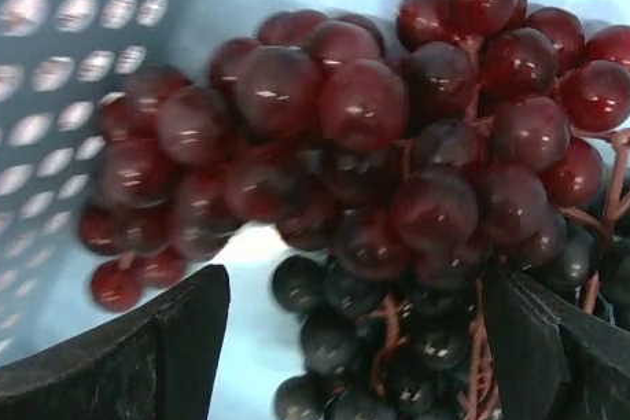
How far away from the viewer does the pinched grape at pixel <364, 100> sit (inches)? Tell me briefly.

The camera is separated from the pinched grape at pixel <364, 100> by 4.1 in.

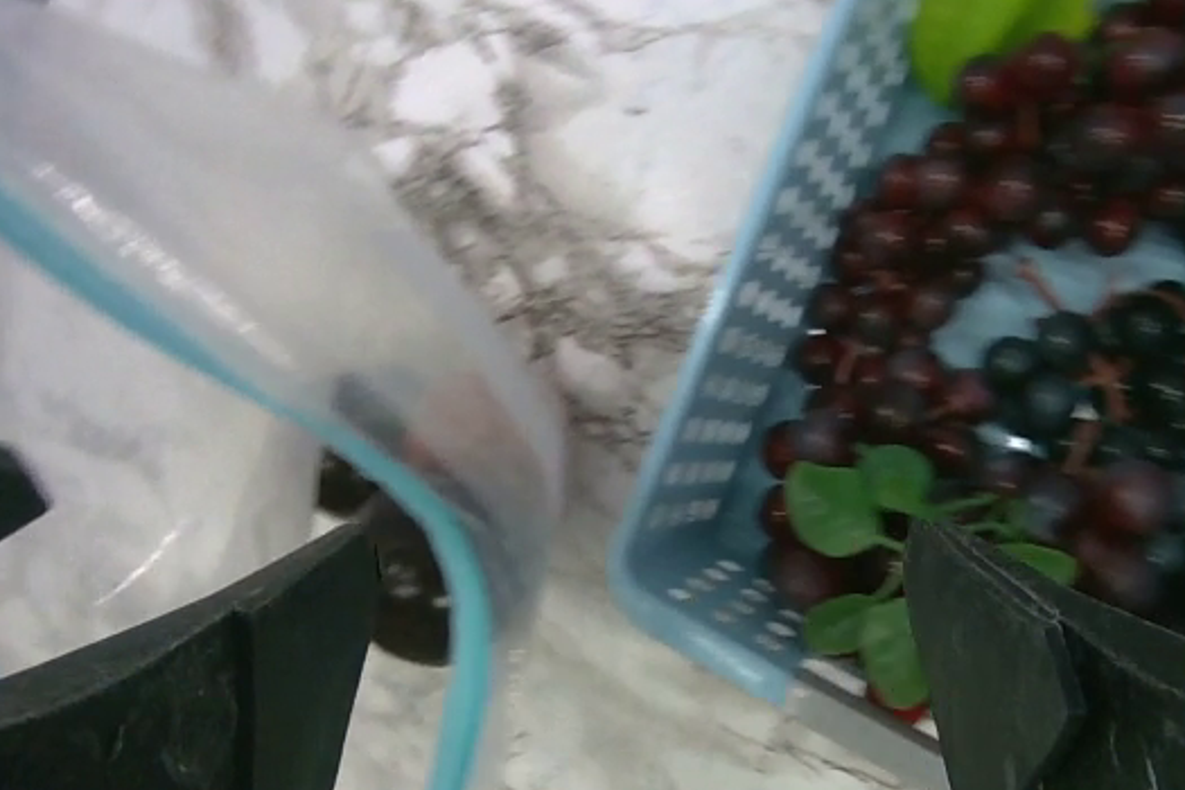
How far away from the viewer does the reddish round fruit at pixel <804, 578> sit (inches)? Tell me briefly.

The camera is separated from the reddish round fruit at pixel <804, 578> by 10.2 in.

